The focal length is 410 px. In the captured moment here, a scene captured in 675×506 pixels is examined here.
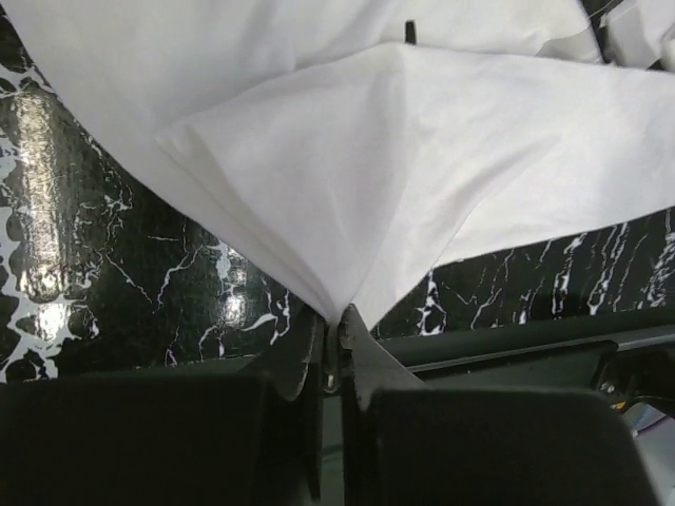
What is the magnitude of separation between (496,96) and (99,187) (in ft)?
0.818

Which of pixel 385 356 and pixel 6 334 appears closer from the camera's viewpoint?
pixel 385 356

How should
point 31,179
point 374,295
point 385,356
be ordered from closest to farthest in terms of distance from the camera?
point 385,356
point 31,179
point 374,295

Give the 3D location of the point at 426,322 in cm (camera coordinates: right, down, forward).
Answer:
(7.0, 5.2, 33.0)

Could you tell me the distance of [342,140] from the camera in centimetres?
24.0

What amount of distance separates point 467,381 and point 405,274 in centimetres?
15.3

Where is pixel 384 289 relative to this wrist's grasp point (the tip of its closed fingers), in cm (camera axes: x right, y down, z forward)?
(3.3, 0.3, 13.1)

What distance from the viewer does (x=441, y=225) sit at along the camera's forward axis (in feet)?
0.944

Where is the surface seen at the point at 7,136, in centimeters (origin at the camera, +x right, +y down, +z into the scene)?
(-15.0, -5.4, 18.4)

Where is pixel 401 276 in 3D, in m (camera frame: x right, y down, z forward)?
(0.043, 0.014, 0.282)

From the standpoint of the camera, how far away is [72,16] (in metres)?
0.177

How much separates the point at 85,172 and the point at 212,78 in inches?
3.08

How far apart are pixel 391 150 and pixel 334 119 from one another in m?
0.044

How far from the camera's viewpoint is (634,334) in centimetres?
48.5

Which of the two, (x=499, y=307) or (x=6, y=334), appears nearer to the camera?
(x=6, y=334)

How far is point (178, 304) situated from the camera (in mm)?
241

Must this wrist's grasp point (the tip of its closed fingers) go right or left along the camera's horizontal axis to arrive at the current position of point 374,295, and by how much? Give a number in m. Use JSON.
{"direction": "right", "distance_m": 0.026}

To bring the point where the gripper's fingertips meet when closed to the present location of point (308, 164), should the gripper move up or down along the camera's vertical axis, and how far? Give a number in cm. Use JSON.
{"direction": "up", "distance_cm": 7.1}

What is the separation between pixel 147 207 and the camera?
21.7 centimetres

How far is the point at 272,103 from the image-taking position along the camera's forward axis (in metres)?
0.218

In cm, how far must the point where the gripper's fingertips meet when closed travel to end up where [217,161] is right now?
11.0

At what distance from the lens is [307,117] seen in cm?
22.7

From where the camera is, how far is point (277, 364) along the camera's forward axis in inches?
3.39

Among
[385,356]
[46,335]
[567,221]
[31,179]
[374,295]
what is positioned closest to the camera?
[385,356]

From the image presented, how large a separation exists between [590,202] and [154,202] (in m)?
0.347

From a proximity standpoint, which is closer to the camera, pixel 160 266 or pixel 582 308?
pixel 160 266

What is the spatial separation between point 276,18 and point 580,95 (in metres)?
0.235
